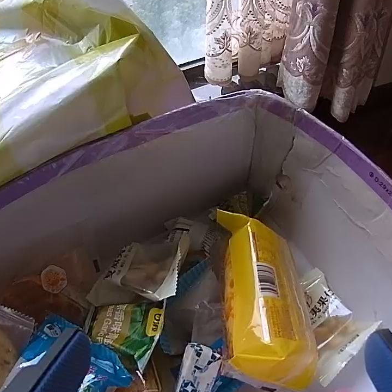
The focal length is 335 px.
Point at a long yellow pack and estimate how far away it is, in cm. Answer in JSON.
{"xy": [267, 300], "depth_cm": 18.6}
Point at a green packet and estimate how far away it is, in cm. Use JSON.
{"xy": [128, 327], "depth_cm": 19.5}
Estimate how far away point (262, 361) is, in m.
0.168
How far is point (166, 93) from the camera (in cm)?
21.2
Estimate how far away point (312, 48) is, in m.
0.770
